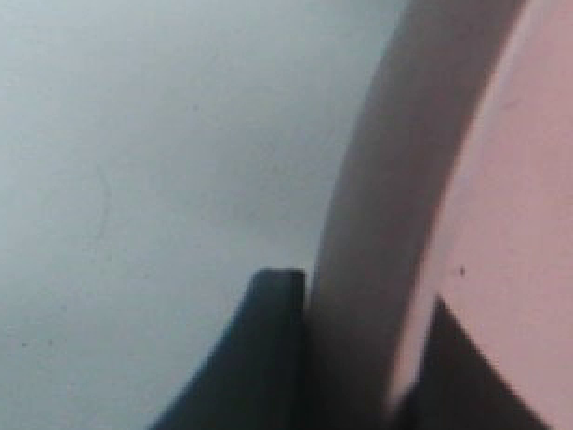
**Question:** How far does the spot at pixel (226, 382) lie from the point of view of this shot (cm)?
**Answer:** 9.0

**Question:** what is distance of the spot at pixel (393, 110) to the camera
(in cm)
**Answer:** 9.4

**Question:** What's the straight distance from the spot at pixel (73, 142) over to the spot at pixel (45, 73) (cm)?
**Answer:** 2.1

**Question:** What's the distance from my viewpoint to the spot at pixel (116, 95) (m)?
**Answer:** 0.261

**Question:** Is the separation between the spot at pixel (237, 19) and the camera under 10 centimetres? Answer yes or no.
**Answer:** no

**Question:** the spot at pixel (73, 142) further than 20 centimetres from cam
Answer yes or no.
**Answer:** yes

